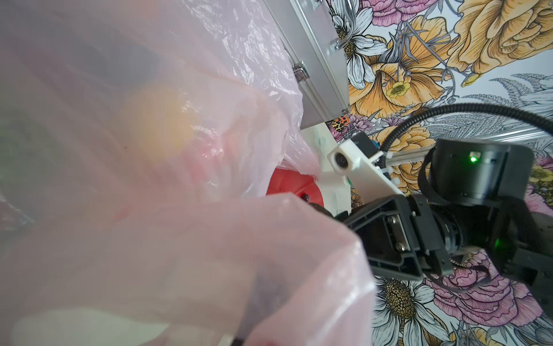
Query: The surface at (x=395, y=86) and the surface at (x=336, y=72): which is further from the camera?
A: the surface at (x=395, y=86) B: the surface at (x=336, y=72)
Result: A: the surface at (x=395, y=86)
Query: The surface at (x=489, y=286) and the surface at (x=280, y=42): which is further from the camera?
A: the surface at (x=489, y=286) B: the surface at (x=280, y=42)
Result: A: the surface at (x=489, y=286)
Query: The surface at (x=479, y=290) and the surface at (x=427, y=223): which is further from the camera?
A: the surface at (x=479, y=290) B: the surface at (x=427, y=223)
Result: A: the surface at (x=479, y=290)
